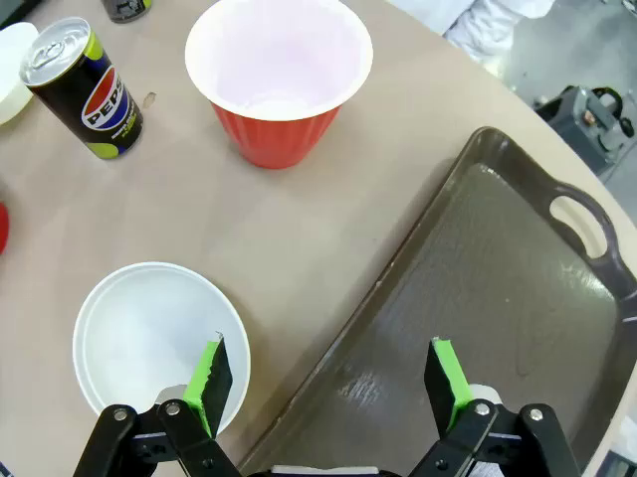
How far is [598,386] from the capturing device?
10.38 inches

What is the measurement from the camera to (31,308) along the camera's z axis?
0.716ft

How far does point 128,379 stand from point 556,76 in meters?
1.71

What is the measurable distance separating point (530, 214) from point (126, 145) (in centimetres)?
33.6

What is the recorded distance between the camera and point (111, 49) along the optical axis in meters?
0.26

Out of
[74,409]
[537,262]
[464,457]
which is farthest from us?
[537,262]

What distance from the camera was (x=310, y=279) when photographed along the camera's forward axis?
0.25 m

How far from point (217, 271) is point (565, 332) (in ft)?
0.98

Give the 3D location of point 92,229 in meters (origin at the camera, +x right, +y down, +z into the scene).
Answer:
(-0.176, -0.013, 0.236)

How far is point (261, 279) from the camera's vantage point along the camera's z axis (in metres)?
0.25

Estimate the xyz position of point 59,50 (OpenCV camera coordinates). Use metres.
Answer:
(-0.142, -0.106, 0.136)

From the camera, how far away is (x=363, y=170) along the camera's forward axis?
268 mm

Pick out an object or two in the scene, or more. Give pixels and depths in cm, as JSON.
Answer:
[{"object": "grey-white bowl", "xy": [150, 339], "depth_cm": 22.7}]

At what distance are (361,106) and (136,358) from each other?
25.7 cm

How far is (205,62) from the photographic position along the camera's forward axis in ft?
0.56

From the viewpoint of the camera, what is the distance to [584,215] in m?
0.29

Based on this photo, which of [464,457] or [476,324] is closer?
[464,457]

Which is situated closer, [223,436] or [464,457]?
[464,457]
